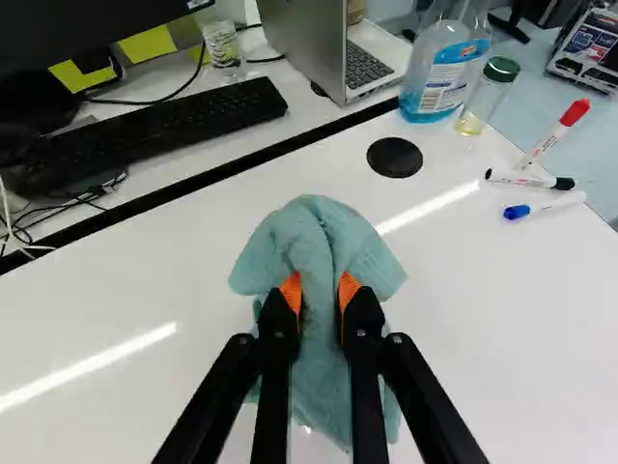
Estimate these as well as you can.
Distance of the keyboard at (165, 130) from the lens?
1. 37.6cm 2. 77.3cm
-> 1
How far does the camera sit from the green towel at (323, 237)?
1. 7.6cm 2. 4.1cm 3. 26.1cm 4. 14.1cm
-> 4
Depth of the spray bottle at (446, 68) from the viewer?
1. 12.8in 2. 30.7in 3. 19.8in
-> 1
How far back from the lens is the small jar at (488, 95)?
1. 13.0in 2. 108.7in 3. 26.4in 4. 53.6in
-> 1
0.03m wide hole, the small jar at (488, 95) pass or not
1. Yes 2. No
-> 2
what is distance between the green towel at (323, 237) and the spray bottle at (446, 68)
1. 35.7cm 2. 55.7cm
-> 1
